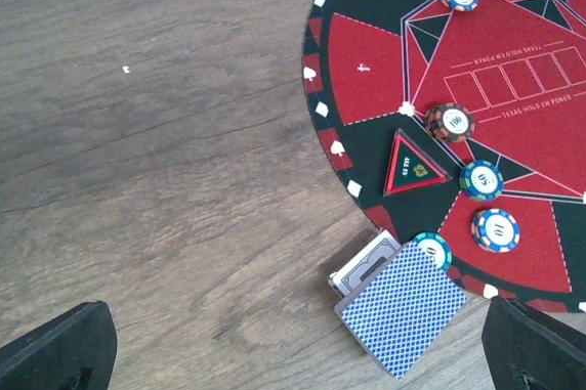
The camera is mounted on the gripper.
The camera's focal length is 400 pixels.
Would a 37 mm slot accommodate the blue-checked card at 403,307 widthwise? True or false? false
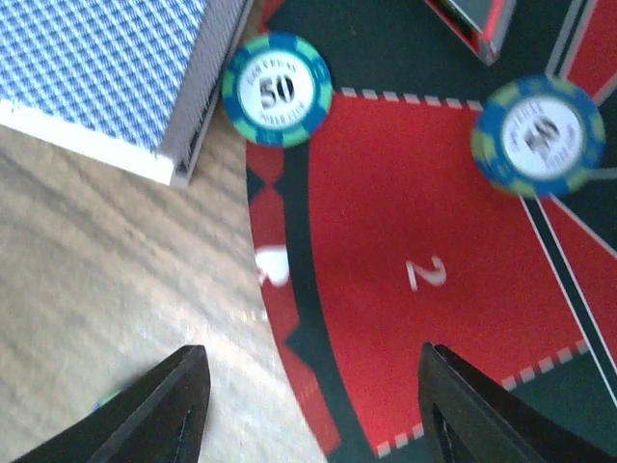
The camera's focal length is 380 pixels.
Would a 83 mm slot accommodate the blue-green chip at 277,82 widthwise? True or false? true
